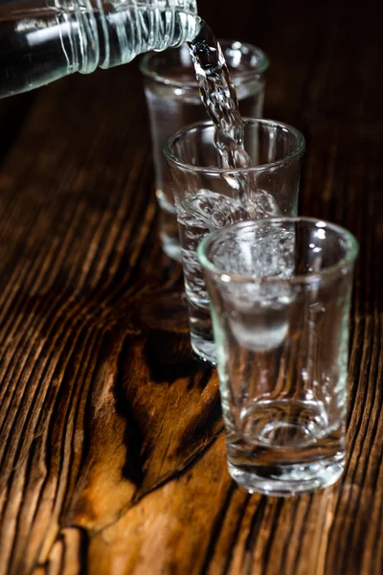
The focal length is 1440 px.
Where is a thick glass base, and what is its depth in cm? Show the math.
Position in the image: (288, 476)
Opposite edges: (235, 480), (342, 472)
Size in pixels = sqrt((342 - 235)^2 + (480 - 472)^2) = 107 px
Actual size: about 3.2 cm
Depth = focal length * actual size / size in pixels = 1440 * 3.2 / 107 = 43.1 cm
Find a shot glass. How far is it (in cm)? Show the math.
Position in the image: (282, 348)
Opposite edges: (277, 218), (286, 494)
Size in pixels = sqrt((286 - 277)^2 + (494 - 218)^2) = 276 px
Actual size: about 8.1 cm
Depth = focal length * actual size / size in pixels = 1440 * 8.1 / 276 = 42.3 cm
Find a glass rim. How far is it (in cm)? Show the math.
Position in the image: (278, 279)
Opposite edges: (199, 256), (358, 248)
Size in pixels = sqrt((358 - 199)^2 + (256 - 248)^2) = 159 px
Actual size: about 4.5 cm
Depth = focal length * actual size / size in pixels = 1440 * 4.5 / 159 = 40.8 cm
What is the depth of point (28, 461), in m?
0.451
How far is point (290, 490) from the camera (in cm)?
42.7
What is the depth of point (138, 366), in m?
0.505
